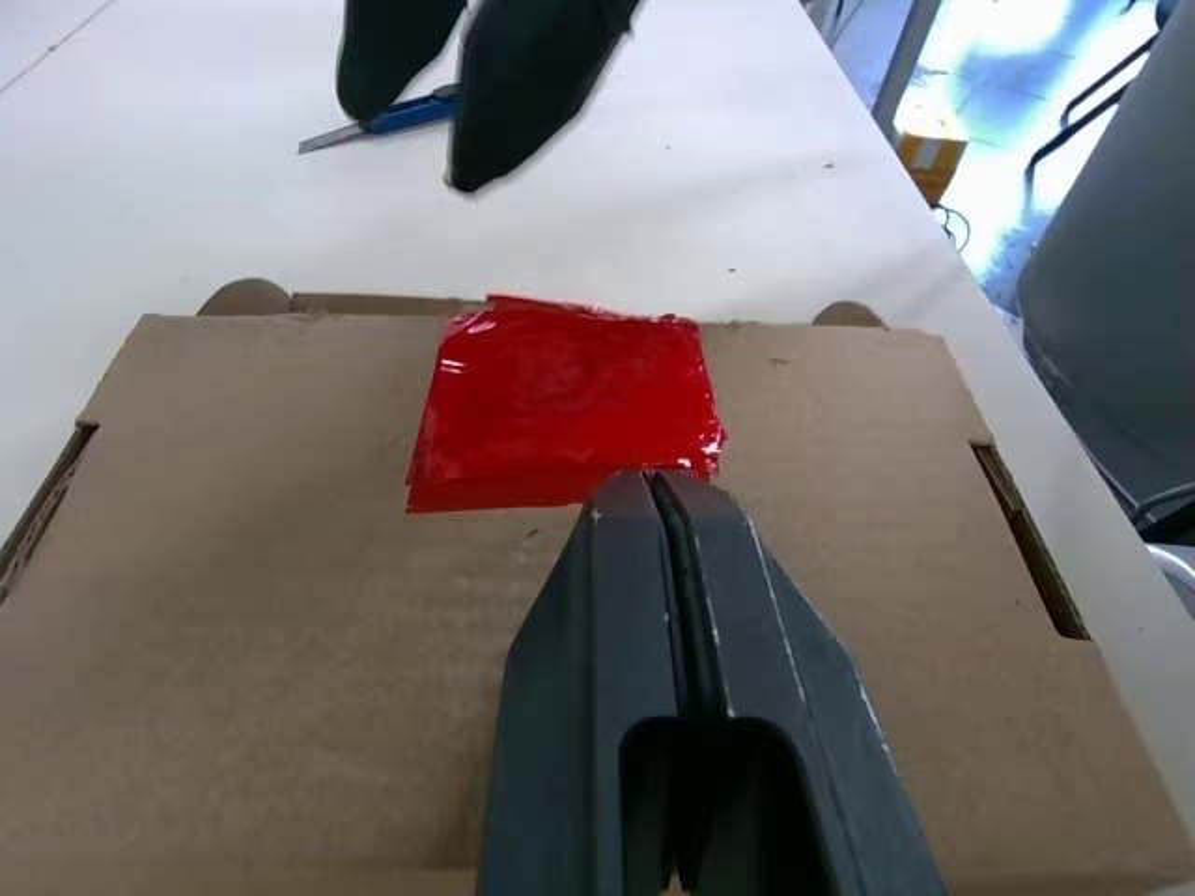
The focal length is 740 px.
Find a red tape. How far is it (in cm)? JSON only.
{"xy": [562, 398], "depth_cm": 12.0}
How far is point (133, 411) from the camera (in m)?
0.12
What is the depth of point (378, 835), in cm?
7.9
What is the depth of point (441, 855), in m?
0.08
